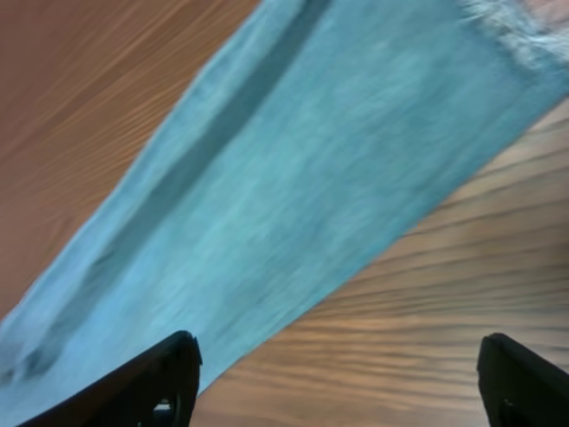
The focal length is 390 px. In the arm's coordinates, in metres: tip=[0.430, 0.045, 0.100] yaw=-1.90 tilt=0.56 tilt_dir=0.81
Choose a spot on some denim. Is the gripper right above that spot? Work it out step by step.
Denim: pixel (360, 96)
Going straight down, the gripper lands at: (448, 244)
Error right in the image: about -0.049 m
Error up in the image: about 0.071 m
Image right, in the arm's axes = (cos(yaw), sin(yaw)) = (cos(-1.90), sin(-1.90)) = (-0.323, -0.946)
Image up, in the arm's axes = (-sin(yaw), cos(yaw)) = (0.946, -0.323)
Move = error right * image right + error up * image up = -0.049 * (-0.323, -0.946) + 0.071 * (0.946, -0.323) = (0.083, 0.023) m
Goal = tip + move = (0.430, 0.045) + (0.083, 0.023) = (0.513, 0.068) m
Length of the move = sqrt(0.083^2 + 0.023^2) = 0.086 m
Lined up (within 0.02 m)? 0.086 >= 0.02, so no
